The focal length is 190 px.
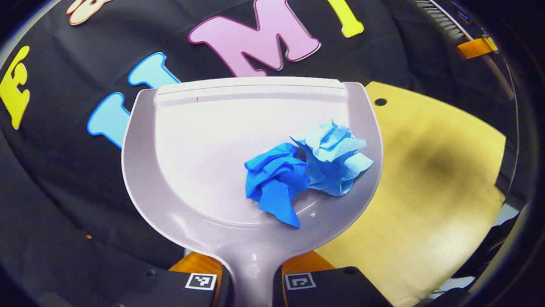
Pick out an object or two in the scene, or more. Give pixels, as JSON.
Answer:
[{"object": "grey dustpan", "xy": [227, 146]}]

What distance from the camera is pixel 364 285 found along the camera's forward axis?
0.057 metres

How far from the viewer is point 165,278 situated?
0.187 feet

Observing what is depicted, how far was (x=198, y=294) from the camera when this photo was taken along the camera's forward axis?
0.169 feet

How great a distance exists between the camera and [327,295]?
0.054 m

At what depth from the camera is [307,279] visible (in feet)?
0.218
